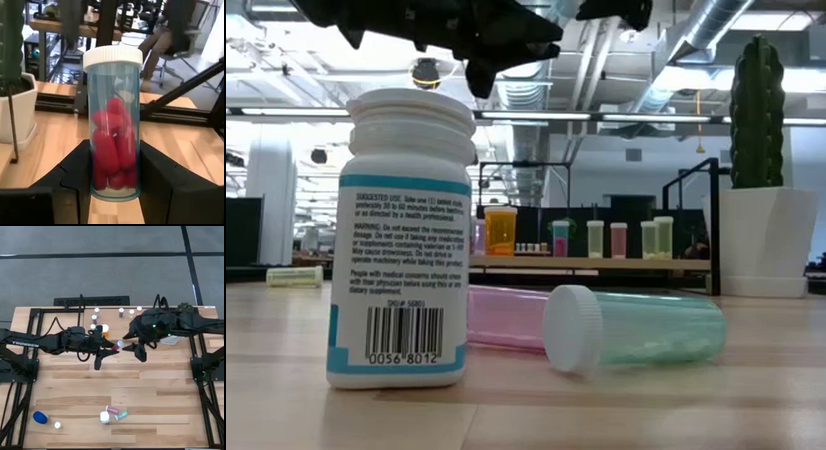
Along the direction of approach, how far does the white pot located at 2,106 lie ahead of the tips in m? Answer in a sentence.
The forward offset of the white pot located at 2,106 from the gripper's fingertips along the approach axis is 0.243 m.
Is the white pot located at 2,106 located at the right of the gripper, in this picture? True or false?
False.
